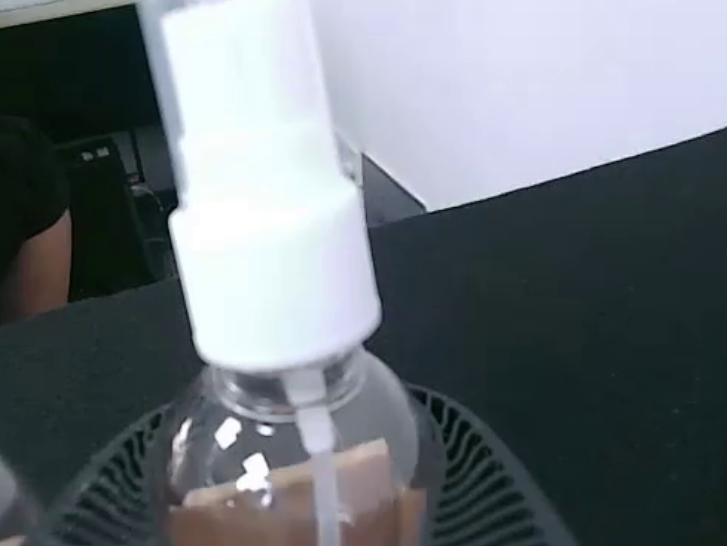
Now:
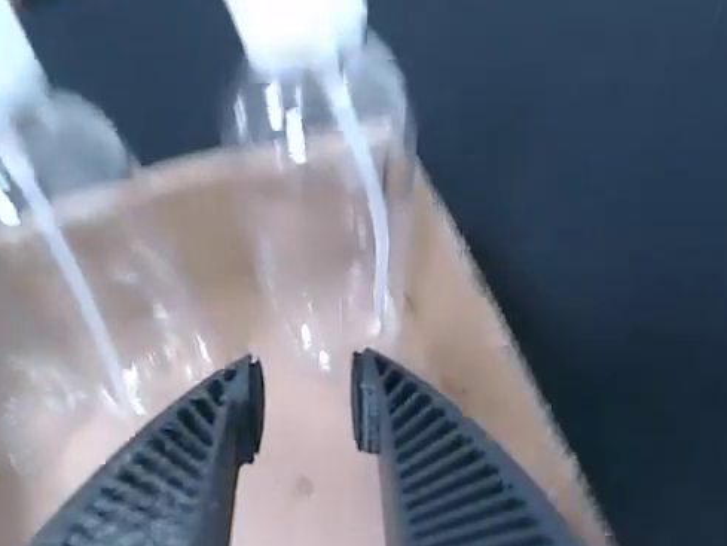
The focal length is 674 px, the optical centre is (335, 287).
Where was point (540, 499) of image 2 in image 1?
on the gripper
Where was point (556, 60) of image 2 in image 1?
[579, 312]
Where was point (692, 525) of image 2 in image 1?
out of view
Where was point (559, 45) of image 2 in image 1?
[580, 295]
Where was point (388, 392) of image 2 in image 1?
on the gripper
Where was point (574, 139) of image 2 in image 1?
[618, 405]
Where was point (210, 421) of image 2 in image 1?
on the gripper
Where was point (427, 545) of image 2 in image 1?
on the gripper
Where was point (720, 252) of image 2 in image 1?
out of view
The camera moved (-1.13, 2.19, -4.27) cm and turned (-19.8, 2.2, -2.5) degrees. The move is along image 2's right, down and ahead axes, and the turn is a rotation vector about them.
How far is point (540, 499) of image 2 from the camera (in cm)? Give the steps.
Match in image 1: it moves with the camera, so can't triangulate
Depth by eye ~ 9.3 cm
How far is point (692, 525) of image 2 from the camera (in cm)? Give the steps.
Match in image 1: out of view, so can't triangulate
Depth by eye ~ 17.8 cm
